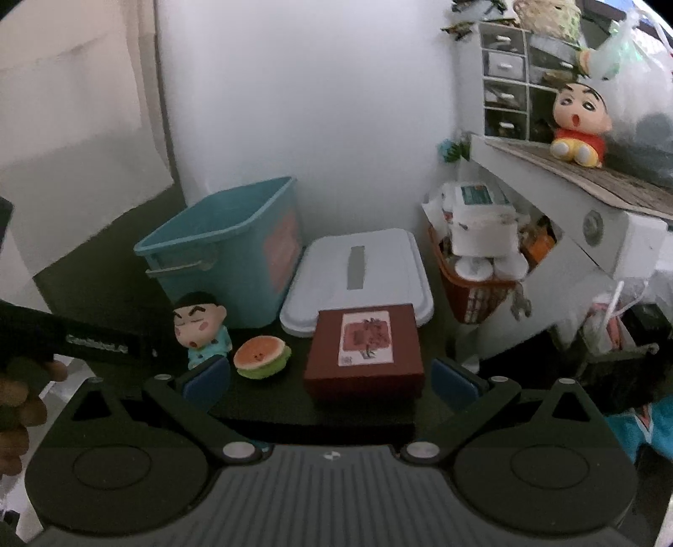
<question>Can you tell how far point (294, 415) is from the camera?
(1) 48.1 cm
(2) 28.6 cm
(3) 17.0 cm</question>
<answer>2</answer>
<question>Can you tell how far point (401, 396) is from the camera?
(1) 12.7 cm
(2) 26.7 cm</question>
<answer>2</answer>
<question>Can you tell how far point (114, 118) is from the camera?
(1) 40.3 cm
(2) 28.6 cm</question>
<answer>1</answer>
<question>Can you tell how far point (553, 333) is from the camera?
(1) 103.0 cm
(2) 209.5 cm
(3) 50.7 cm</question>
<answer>3</answer>
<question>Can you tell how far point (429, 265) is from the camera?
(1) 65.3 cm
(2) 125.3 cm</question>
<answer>1</answer>
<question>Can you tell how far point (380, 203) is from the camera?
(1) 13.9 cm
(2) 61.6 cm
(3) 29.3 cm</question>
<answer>2</answer>
